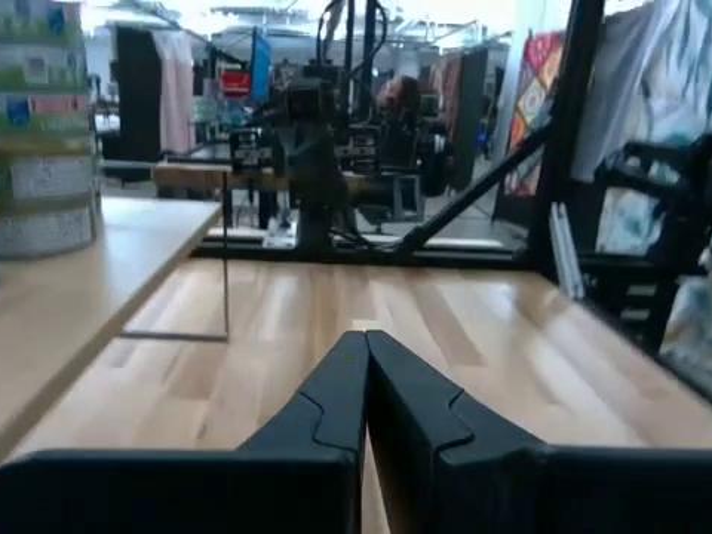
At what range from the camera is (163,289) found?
619 millimetres

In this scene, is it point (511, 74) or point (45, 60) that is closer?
point (45, 60)

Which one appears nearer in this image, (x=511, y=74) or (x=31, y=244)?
(x=31, y=244)

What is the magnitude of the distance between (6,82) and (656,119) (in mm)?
3417

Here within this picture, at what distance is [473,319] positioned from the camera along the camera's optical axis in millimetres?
604

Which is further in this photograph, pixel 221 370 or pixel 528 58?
pixel 528 58

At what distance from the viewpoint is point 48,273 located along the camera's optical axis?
252 mm

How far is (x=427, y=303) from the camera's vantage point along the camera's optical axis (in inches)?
25.27

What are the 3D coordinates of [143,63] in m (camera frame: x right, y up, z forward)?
(-2.026, 1.939, 4.434)

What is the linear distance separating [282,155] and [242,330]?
0.678 feet

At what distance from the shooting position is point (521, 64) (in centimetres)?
490.5

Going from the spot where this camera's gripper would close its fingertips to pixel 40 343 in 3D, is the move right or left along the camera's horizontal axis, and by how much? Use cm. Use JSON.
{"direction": "left", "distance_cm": 13.0}

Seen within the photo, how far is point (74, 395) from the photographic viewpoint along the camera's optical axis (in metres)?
0.388

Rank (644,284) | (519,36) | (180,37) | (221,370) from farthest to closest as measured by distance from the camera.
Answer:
(519,36)
(180,37)
(644,284)
(221,370)

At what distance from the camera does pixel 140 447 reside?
34.0 centimetres

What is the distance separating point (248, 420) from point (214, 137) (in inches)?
81.92

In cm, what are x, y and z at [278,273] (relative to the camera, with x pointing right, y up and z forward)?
(-11.7, -1.0, 70.9)

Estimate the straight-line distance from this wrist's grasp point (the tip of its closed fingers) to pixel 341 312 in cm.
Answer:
48.7

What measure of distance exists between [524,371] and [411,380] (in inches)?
17.60

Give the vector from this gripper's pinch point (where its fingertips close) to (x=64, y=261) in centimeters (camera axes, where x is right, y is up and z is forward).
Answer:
(-17.5, 2.3, 16.2)

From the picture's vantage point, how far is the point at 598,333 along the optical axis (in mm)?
591

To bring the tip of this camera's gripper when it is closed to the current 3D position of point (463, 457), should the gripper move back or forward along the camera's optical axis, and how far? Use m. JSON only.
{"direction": "back", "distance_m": 0.054}

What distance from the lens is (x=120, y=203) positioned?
1.386 ft

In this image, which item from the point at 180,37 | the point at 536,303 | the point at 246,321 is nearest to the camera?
the point at 246,321

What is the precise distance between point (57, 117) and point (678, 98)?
3289 mm

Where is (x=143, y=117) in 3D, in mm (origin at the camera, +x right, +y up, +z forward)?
(-2088, 1460, 4573)

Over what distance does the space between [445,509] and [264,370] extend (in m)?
0.413
